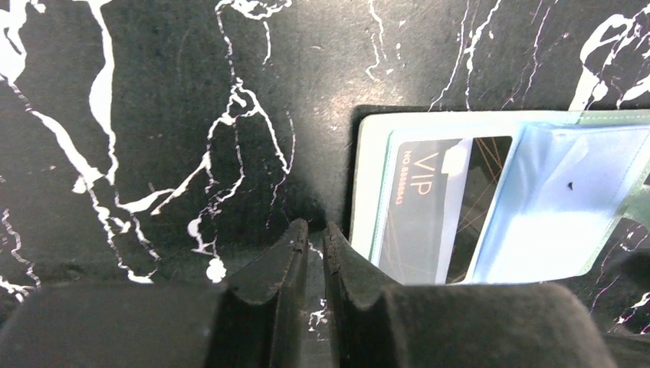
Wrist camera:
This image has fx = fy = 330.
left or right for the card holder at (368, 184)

right

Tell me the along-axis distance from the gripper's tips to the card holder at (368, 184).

~0.007 m

